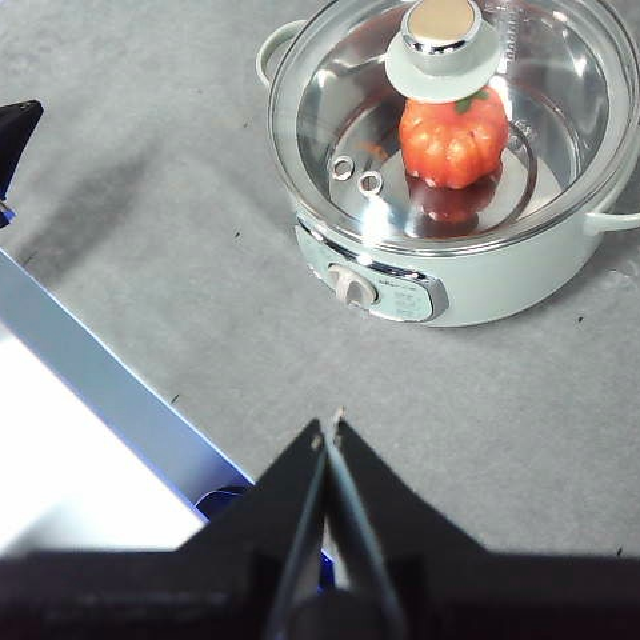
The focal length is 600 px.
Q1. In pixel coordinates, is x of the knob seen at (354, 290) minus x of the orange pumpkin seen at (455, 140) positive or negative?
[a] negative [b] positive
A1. [a]

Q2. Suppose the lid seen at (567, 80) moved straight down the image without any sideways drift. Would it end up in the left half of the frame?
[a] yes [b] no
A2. [b]

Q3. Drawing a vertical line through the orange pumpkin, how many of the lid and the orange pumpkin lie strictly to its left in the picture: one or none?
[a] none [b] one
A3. [a]

